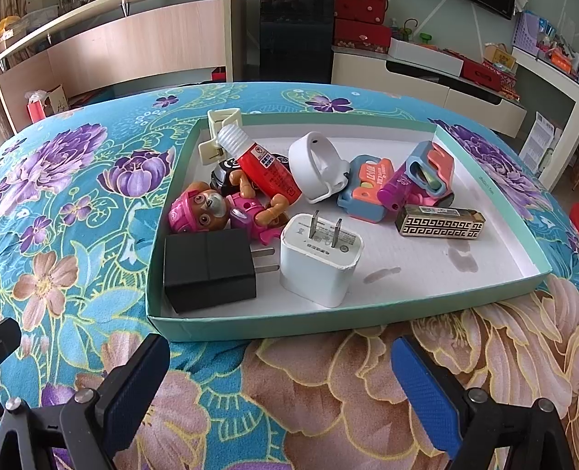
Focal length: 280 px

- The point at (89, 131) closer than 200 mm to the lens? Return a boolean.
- False
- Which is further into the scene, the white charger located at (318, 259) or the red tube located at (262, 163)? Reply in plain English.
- The red tube lies farther out.
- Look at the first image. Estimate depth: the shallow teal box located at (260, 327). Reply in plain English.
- It's about 133 mm away.
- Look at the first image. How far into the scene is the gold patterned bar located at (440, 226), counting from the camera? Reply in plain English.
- It's roughly 193 mm from the lens.
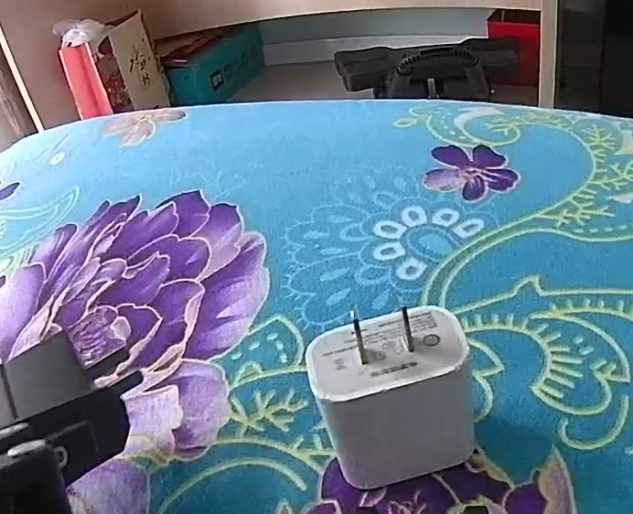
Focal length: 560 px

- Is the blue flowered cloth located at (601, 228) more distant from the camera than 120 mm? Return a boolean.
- True
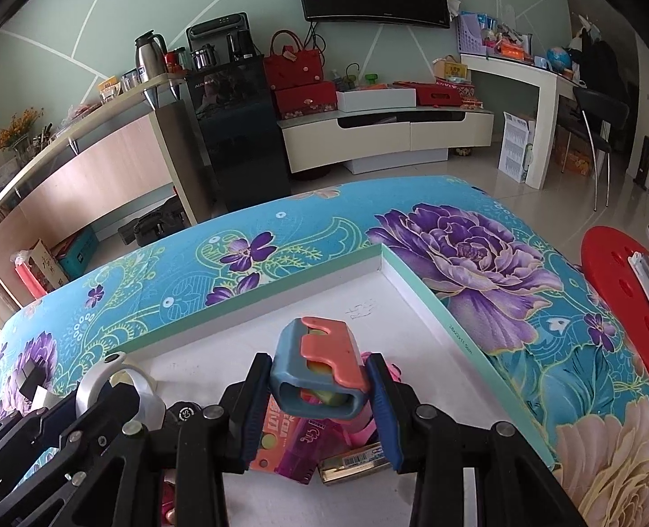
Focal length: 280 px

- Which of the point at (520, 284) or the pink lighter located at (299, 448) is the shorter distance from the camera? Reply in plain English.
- Should be the pink lighter located at (299, 448).
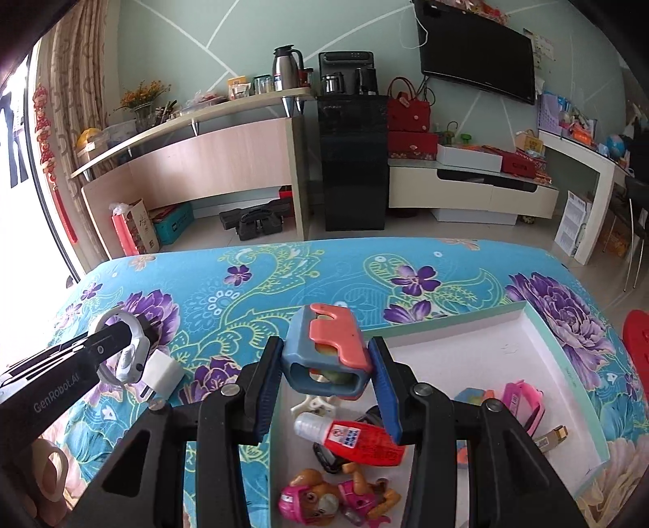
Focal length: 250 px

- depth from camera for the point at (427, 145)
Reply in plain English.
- Around 1162 mm.
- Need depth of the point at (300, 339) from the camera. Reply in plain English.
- It's about 112 mm away.
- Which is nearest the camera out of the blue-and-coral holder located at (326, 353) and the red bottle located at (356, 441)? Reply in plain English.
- It looks like the blue-and-coral holder is nearer.
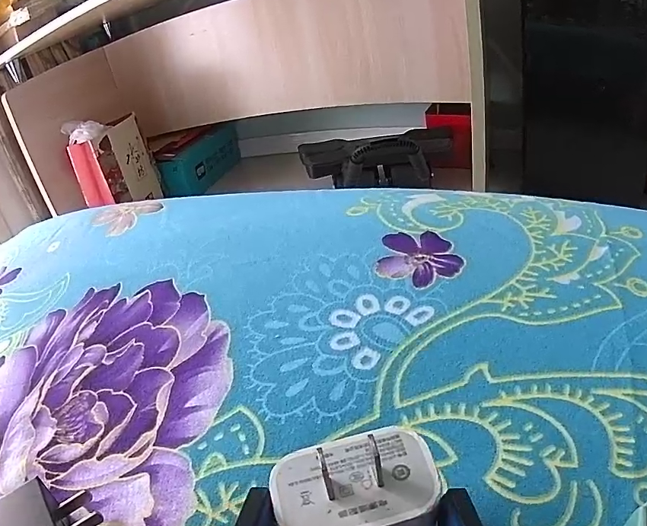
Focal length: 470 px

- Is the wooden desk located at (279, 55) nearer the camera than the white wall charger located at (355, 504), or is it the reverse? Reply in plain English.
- The white wall charger is nearer the lens.
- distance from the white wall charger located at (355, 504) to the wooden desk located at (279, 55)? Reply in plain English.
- Just about 1371 mm.
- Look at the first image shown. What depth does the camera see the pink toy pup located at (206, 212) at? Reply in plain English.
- It's 173 mm away.
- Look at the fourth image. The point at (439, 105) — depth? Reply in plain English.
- Estimated at 1131 mm.
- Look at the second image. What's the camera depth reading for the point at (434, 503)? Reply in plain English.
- Close to 144 mm.
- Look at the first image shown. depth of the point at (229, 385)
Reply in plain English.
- About 127 mm from the camera.
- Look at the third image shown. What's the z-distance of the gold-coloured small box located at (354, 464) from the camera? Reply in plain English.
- Roughly 120 mm from the viewpoint.
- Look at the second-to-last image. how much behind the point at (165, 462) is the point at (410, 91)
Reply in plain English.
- Depth difference is 1023 mm.
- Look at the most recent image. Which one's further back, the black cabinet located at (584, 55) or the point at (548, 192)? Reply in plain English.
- My answer is the point at (548, 192).
